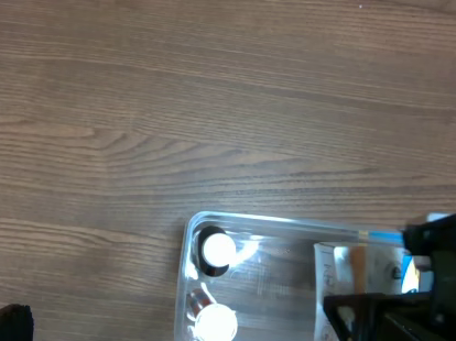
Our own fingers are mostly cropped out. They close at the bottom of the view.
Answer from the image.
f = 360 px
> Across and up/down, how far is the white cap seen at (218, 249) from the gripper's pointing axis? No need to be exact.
1 centimeter right, 11 centimeters down
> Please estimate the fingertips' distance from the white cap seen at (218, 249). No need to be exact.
23 centimeters
